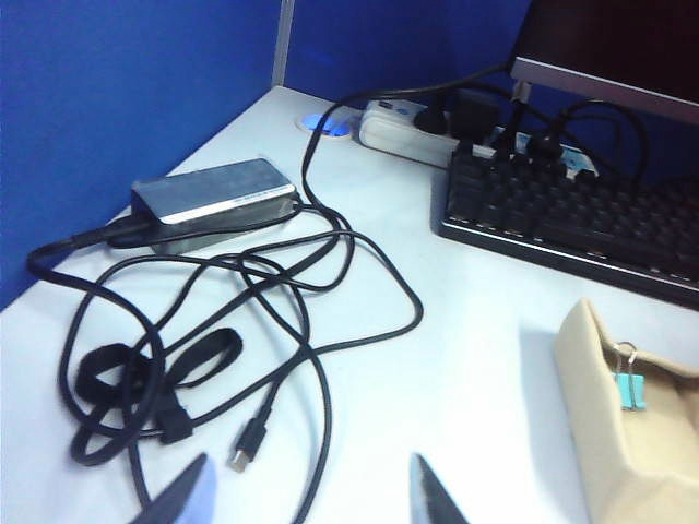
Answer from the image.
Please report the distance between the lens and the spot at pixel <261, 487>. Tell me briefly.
The camera sees the spot at pixel <261, 487> at a depth of 22.0 cm.
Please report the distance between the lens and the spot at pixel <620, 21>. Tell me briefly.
The camera sees the spot at pixel <620, 21> at a depth of 36.6 cm.
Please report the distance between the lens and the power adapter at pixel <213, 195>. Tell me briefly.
The camera sees the power adapter at pixel <213, 195> at a depth of 34.2 cm.
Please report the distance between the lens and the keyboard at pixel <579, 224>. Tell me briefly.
The camera sees the keyboard at pixel <579, 224> at a depth of 42.1 cm.
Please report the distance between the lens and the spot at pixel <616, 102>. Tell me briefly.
The camera sees the spot at pixel <616, 102> at a depth of 40.0 cm.
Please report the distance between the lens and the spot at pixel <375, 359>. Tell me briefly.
The camera sees the spot at pixel <375, 359> at a depth of 29.6 cm.
